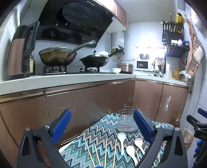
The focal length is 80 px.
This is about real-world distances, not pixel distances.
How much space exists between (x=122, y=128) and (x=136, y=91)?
34.30 inches

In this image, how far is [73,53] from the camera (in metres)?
0.527

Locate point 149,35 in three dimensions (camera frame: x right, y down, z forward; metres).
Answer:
(1.073, -1.169, 1.283)

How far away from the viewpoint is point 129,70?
1523mm

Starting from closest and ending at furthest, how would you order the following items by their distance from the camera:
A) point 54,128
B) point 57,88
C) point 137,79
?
point 54,128 → point 57,88 → point 137,79

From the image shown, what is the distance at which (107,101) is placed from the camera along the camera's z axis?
63.3 centimetres

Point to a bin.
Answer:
(187,137)

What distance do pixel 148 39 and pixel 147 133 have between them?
195.5 cm

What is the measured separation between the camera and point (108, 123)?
53.8 cm

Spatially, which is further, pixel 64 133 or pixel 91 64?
pixel 91 64

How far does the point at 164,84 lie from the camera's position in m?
0.869

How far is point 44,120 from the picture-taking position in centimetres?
26.4

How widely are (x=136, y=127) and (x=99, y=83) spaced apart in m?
0.381

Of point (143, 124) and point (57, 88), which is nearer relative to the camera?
point (143, 124)

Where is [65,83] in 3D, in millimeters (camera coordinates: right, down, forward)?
(-168, -16, 330)

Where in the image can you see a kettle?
(19,51)

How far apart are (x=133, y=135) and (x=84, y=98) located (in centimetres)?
37.7

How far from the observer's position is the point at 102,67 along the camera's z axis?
139.4 centimetres

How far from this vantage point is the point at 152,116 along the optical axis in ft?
3.358
